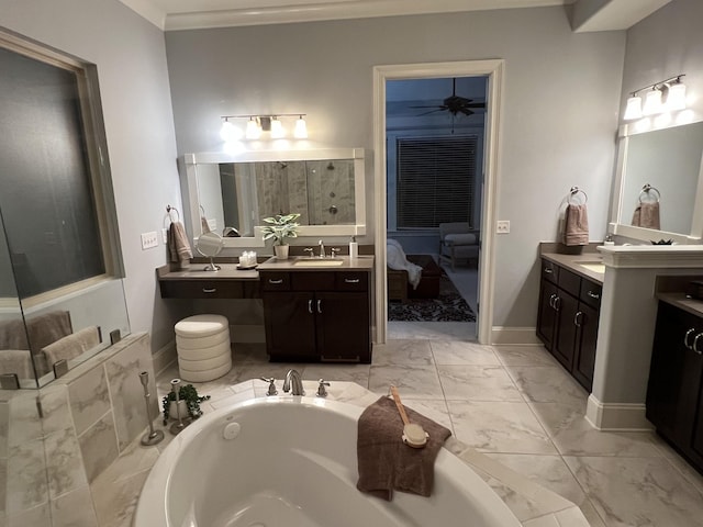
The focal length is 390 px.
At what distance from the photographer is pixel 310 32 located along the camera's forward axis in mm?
3229

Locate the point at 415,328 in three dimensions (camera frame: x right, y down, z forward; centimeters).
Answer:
(68, 69, 409)

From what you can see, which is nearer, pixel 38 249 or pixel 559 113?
pixel 38 249

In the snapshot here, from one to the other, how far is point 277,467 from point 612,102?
11.9ft

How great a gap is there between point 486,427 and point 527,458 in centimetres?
32

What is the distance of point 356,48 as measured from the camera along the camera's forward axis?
3225 mm

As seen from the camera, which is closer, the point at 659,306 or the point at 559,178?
the point at 659,306

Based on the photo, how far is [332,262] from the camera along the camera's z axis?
3326mm

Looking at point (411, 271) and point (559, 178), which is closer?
point (559, 178)

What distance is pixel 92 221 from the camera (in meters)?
2.67

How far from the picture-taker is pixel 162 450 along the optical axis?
1.66 metres

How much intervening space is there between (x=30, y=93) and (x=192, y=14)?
1.56 metres

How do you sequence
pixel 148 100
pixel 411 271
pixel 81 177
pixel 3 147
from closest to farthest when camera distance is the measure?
pixel 3 147 < pixel 81 177 < pixel 148 100 < pixel 411 271

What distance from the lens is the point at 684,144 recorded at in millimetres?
2527

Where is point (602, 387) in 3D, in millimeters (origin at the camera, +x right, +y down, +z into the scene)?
(1499, 738, 2314)

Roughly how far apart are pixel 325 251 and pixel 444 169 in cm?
465

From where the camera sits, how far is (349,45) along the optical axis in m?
3.22

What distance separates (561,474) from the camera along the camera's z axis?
2014 mm

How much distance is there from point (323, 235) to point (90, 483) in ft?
8.20

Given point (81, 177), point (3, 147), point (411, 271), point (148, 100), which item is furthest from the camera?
point (411, 271)

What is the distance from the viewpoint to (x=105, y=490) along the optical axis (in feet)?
4.72

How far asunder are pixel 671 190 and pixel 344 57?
2627 millimetres

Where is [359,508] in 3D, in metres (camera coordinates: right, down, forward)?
(0.04, 1.10, 1.73)
